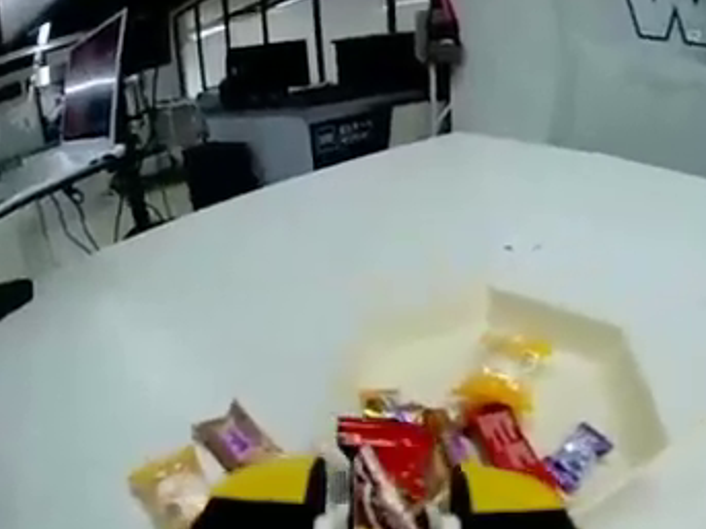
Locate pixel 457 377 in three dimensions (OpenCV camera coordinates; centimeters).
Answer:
(7.1, 7.8, 28.3)

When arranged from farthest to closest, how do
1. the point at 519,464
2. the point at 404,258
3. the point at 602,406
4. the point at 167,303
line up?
the point at 404,258 > the point at 167,303 > the point at 602,406 > the point at 519,464

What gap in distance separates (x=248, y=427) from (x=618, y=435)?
0.226 m

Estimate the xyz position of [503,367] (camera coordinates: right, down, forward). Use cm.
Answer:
(9.7, 6.7, 26.2)

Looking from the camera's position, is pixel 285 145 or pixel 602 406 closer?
pixel 602 406

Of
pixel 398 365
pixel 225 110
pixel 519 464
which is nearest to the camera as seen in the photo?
pixel 519 464

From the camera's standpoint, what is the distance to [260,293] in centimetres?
43.2

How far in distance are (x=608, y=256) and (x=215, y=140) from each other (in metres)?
2.742

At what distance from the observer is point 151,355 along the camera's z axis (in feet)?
1.145

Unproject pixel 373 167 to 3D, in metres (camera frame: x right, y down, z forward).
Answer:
(0.040, -0.191, 0.837)

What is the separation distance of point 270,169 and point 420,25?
4.156 feet

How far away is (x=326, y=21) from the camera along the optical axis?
3.707 metres

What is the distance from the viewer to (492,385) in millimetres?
251

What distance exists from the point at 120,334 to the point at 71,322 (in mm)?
90

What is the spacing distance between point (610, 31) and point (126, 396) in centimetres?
264.9

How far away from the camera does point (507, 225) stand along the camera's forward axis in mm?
530

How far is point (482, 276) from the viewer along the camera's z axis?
422 mm

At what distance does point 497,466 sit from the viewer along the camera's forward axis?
0.200 meters

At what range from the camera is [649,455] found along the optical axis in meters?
0.172

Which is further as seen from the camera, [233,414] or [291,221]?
[291,221]

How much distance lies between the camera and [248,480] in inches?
3.42

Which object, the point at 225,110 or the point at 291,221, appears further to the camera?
the point at 225,110

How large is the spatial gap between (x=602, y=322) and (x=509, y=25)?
241.8 centimetres
